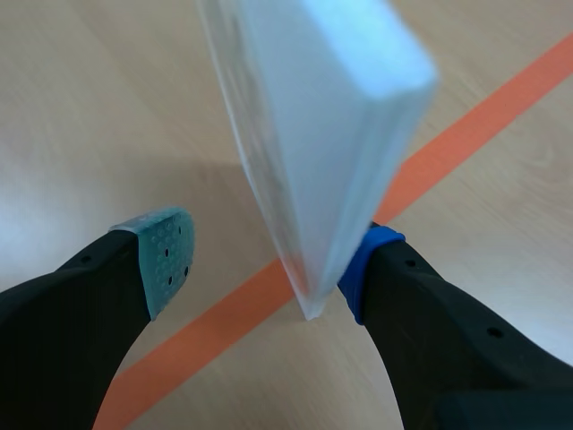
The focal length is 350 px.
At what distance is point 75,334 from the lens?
87 mm

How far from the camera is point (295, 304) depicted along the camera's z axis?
0.521ft

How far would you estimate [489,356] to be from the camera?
0.067m

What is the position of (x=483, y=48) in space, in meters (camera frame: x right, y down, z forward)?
(0.117, -0.100, 0.211)

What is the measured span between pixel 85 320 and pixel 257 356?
0.262 ft

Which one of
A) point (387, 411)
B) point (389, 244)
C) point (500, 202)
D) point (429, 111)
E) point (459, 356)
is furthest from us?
point (429, 111)

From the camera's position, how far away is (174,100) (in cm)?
21.5

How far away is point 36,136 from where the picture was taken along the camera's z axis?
21.4cm

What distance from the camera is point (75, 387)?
0.283ft

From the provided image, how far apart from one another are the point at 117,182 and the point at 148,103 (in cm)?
5.6

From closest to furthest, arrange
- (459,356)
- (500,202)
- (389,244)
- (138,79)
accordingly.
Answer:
1. (459,356)
2. (389,244)
3. (500,202)
4. (138,79)

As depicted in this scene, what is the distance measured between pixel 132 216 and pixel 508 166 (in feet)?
0.647

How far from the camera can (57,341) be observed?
3.16 inches

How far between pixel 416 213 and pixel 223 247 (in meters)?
0.096

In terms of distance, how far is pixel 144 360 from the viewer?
154 millimetres

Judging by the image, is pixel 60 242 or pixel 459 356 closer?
pixel 459 356

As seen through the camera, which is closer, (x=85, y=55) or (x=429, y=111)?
(x=429, y=111)

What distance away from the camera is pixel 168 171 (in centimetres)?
19.4

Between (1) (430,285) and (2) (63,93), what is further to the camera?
(2) (63,93)

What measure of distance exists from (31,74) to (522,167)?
12.22 inches

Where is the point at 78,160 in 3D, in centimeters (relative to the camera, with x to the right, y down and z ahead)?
(-12.5, -3.1, 20.3)

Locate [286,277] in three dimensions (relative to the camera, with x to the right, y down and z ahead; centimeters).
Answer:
(-0.2, 3.0, 16.4)
